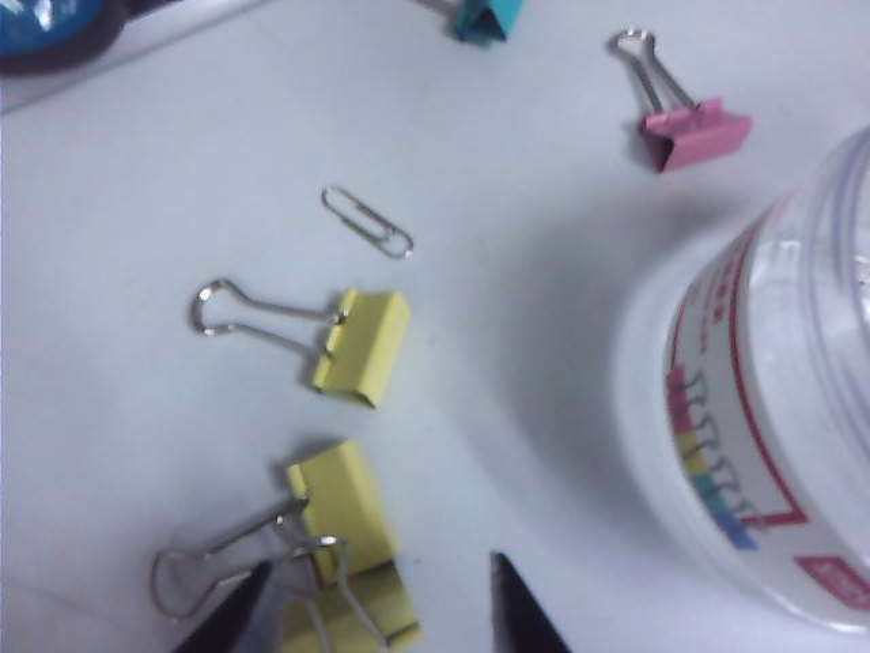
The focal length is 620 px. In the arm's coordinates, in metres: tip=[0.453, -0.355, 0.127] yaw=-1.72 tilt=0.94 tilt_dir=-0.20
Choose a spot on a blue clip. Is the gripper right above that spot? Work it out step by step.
Blue clip: pixel (496, 26)
Spot straight below the gripper: (387, 584)
Gap right in the image ≈ 0.022 m
Gap up in the image ≈ 0.150 m
Image right, in the arm's axes = (cos(yaw), sin(yaw)) = (cos(-1.72), sin(-1.72)) = (-0.149, -0.989)
Image up, in the arm's axes = (-sin(yaw), cos(yaw)) = (0.989, -0.149)
Move = gap right * image right + gap up * image up = 0.022 * (-0.149, -0.989) + 0.150 * (0.989, -0.149) = (0.145, -0.044) m
New position = tip + move = (0.453, -0.355) + (0.145, -0.044) = (0.598, -0.399) m
Distance to move = sqrt(0.145^2 + (-0.044)^2) = 0.152 m
Lined up (within 0.02 m)? 0.152 >= 0.02, so no
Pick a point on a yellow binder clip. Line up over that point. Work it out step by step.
Yellow binder clip: pixel (370, 320)
Spot straight below the gripper: (387, 584)
Gap right in the image ≈ -0.007 m
Gap up in the image ≈ 0.057 m
Image right, in the arm's axes = (cos(yaw), sin(yaw)) = (cos(-1.72), sin(-1.72)) = (-0.149, -0.989)
Image up, in the arm's axes = (-sin(yaw), cos(yaw)) = (0.989, -0.149)
Move = gap right * image right + gap up * image up = -0.007 * (-0.149, -0.989) + 0.057 * (0.989, -0.149) = (0.057, -0.002) m
New position = tip + move = (0.453, -0.355) + (0.057, -0.002) = (0.510, -0.357) m
Distance to move = sqrt(0.057^2 + (-0.002)^2) = 0.057 m
Lined up before moving (within 0.02 m)? 0.057 >= 0.02, so no
